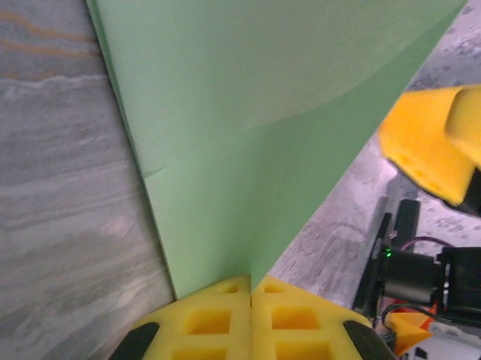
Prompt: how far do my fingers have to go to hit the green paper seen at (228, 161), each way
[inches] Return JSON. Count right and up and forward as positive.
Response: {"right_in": -0.2, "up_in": 1.6, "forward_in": 0.3}

